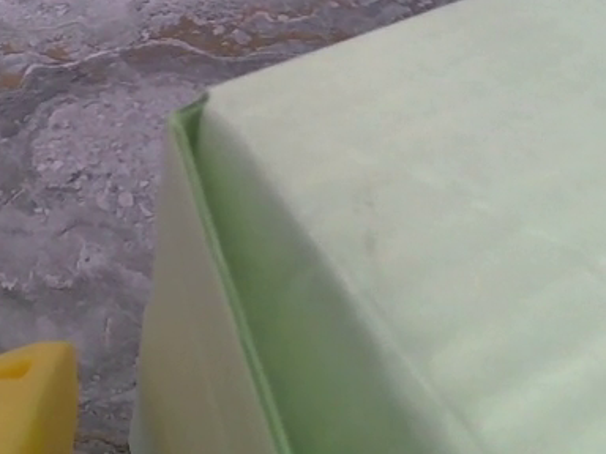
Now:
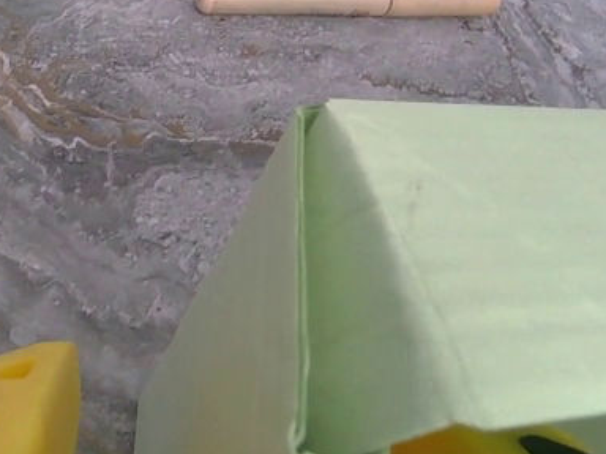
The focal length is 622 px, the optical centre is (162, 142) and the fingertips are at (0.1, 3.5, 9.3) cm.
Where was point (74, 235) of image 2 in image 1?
out of view
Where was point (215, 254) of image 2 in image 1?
[134, 180]
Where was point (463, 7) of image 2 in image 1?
out of view
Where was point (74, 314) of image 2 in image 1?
out of view
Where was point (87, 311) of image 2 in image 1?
[9, 286]
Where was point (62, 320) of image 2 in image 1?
out of view
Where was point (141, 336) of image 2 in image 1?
[75, 295]
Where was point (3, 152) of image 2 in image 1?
out of view
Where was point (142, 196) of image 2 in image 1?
[38, 140]
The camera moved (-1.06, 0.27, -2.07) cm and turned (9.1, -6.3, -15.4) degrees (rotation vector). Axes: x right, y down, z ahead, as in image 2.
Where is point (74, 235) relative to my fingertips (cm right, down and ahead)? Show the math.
Same point in image 1: out of view, so can't triangulate
Depth ~ 16.5 cm
Right of the camera = (x - centre x) * depth / focal length = (74 - 162) * 16.5 / 622 = -2.3 cm
Down from the camera = (y - centre y) * depth / focal length = (235 - 142) * 16.5 / 622 = 2.5 cm
Offset = (right, down, depth) - fingertips = (-2.3, 2.5, 16.5) - (0.1, 3.5, 9.3) = (-2.4, -1.0, 7.2) cm
Between the fingers? no
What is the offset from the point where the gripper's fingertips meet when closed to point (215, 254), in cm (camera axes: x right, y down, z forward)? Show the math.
Same point in image 1: (134, 180)
Lens distortion: small
Corrected for the turn = (134, 180) rotated by (-9.1, 6.3, 15.4) degrees = (179, 280)
Parallax in x = 179 - 215 = -36 px
Pixels from centre = 179 - 162 = 17 px
Depth = (focal length * move right - pixels from centre * move ahead) / parallax = (622 * (-1.06) - 17 * (-2.07)) / (-36) = (-659.32 - (-35.19)) / (-36) = -624.13 / (-36) = 17.3 cm
Right of the camera = (x - centre x) * depth / focal length = (215 - 162) * 17.3 / 622 = 1.5 cm
Down from the camera = (y - centre y) * depth / focal length = (254 - 142) * 17.3 / 622 = 3.1 cm
Offset = (right, down, depth) - fingertips = (1.5, 3.1, 17.3) - (0.1, 3.5, 9.3) = (1.4, -0.4, 8.0) cm
Between the fingers? no
